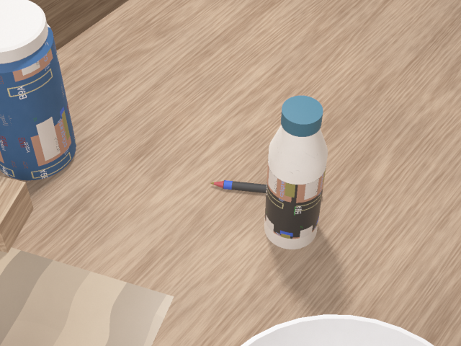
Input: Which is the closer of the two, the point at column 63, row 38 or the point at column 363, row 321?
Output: point at column 363, row 321
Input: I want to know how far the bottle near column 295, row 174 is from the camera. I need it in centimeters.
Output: 58.8
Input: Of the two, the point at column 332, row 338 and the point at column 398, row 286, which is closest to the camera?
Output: point at column 332, row 338
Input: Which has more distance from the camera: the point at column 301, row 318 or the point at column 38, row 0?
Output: point at column 38, row 0
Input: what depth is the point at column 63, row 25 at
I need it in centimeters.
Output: 229.4
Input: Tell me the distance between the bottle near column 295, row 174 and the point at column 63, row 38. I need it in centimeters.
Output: 179.2
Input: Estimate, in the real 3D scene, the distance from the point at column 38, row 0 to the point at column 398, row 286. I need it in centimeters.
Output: 197.7
